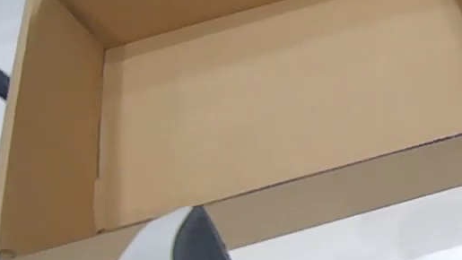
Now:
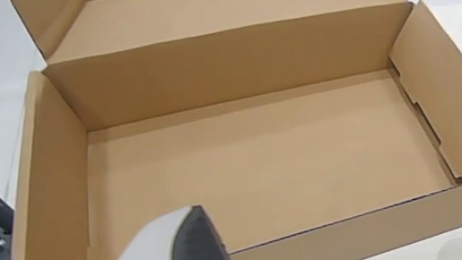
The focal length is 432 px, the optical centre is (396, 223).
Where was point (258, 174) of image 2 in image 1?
[277, 98]
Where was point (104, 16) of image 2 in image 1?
out of view
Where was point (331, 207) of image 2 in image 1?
[354, 140]
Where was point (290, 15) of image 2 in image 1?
out of view
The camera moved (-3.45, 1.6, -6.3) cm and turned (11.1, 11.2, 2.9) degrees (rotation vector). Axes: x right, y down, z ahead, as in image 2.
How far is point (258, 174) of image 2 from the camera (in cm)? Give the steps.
Match in image 1: (277, 98)
Lens distortion: small
Corrected for the turn = (277, 98) rotated by (-11.1, -11.2, -2.9) degrees = (181, 188)
Disparity in x = 181 - 258 = -77 px
Pixels from centre = 181 - 396 = -215 px
Depth = (focal length × move right - pixels from centre × move ahead) / disparity = (432 × (-3.45) - (-215) × (-6.3)) / (-77) = (-1490.4 - 1354.5) / (-77) = -2844.9 / (-77) = 36.9 cm
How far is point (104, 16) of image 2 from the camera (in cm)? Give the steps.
Match in image 1: out of view, so can't triangulate
Depth by eye ≈ 42.3 cm
